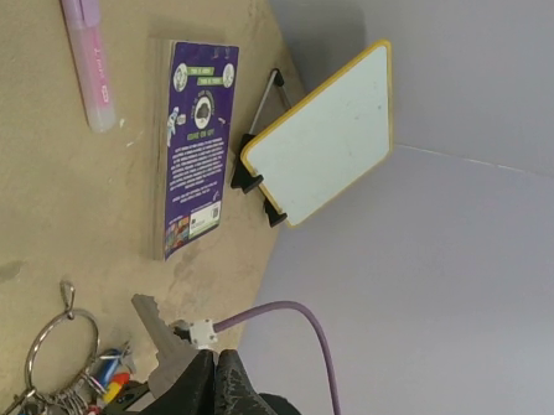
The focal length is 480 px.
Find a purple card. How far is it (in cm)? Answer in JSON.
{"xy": [203, 69], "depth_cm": 44.0}
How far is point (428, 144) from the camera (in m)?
0.805
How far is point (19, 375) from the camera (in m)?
0.379
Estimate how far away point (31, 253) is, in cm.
35.2
